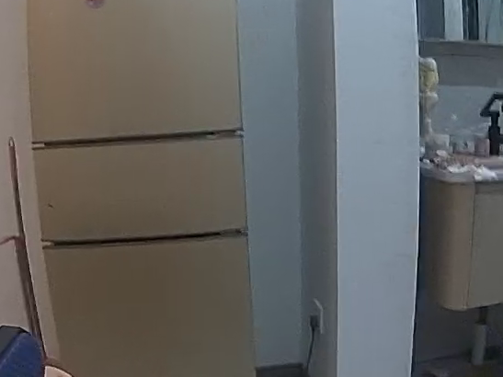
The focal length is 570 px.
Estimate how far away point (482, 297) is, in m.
1.603
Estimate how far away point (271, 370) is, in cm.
200.7
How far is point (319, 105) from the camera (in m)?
1.652
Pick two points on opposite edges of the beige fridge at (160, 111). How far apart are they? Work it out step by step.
True size ≈ 50.9 cm
Endpoints: (31, 117), (240, 108)
Size in the image = √((240 − 31)² + (117 − 108)²) = 209 px
